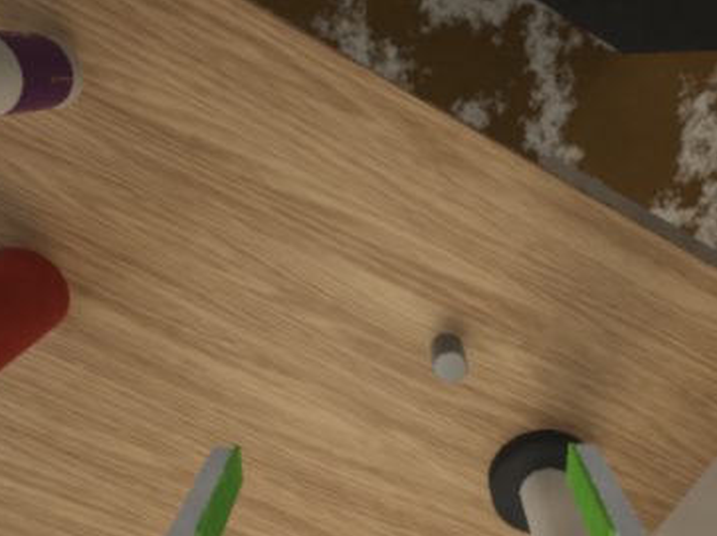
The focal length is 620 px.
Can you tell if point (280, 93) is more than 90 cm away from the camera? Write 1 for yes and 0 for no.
0

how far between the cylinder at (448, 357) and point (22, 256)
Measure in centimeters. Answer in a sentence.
It comes to 30.7 cm.

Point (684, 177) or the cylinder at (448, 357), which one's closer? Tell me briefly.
The cylinder at (448, 357), by the look of it.

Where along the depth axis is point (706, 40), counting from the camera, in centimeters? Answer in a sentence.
It's about 83.9 cm away.

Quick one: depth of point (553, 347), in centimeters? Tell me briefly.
Around 46.6 cm.

